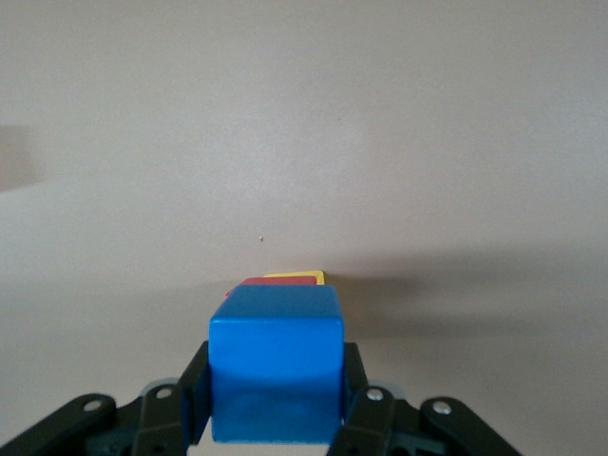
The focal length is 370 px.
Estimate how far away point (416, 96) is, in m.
0.280
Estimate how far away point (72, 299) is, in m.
0.320
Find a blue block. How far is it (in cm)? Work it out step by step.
Pixel: (275, 334)
Edge pixels: (210, 364), (342, 364)
Span in the image = 342 − 210 = 132 px
Real span ≈ 4.9 cm
Depth = focal length × real span / span in the image = 370 × 4.9 / 132 = 13.7 cm
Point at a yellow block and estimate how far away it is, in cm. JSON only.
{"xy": [317, 275], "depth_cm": 28.9}
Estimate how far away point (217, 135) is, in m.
0.298
